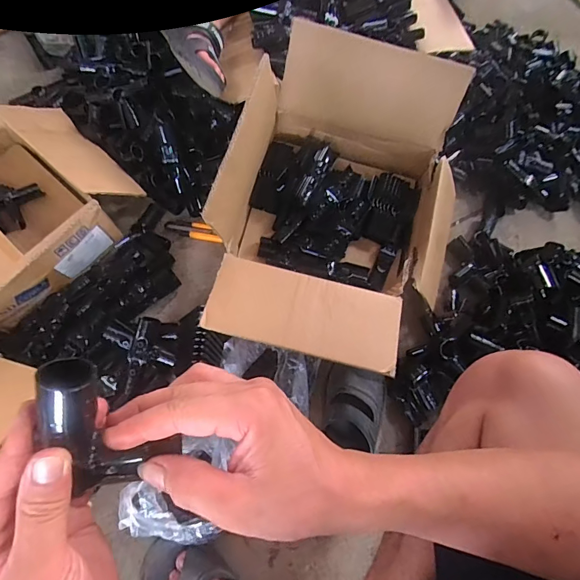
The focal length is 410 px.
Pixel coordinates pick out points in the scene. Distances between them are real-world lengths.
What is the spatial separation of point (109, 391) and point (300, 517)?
1.820ft

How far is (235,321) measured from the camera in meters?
0.617

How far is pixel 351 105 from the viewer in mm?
768

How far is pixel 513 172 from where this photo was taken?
87.6 cm

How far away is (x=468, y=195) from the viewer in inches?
35.61

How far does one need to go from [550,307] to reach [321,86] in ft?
1.795

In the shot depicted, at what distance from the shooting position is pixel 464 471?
271mm

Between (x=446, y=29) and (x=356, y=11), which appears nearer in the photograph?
(x=356, y=11)

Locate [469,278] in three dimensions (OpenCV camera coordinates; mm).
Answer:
(351, -23, 794)

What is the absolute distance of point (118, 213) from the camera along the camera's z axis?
2.764ft

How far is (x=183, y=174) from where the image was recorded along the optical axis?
827 millimetres

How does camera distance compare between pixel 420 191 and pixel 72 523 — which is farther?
pixel 420 191

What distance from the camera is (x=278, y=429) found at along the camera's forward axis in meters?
0.230

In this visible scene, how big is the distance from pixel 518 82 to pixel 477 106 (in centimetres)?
12.9

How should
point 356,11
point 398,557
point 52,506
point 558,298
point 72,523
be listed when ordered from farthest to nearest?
point 356,11 → point 558,298 → point 398,557 → point 72,523 → point 52,506

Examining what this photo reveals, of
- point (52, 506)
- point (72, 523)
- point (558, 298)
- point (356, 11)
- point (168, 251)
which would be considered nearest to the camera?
point (52, 506)

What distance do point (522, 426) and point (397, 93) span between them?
616 mm

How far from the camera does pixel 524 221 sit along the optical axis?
89.7cm

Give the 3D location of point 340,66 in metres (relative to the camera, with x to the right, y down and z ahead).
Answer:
(0.090, -0.394, 0.716)

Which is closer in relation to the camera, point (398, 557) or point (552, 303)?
point (398, 557)

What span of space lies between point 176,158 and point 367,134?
380 mm

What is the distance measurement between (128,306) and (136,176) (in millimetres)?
279

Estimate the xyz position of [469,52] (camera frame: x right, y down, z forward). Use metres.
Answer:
(0.443, -0.584, 0.998)
